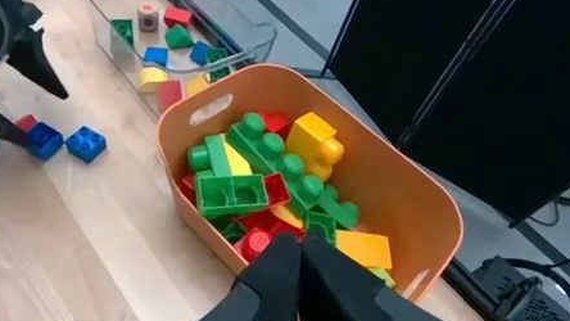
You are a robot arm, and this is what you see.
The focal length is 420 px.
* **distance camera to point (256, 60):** 52.0 cm
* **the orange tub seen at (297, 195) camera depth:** 43.9 cm
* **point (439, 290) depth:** 47.4 cm
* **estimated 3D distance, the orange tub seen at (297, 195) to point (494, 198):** 144.5 cm
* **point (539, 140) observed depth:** 141.1 cm
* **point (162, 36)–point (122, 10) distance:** 8.3 cm
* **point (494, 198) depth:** 164.0 cm
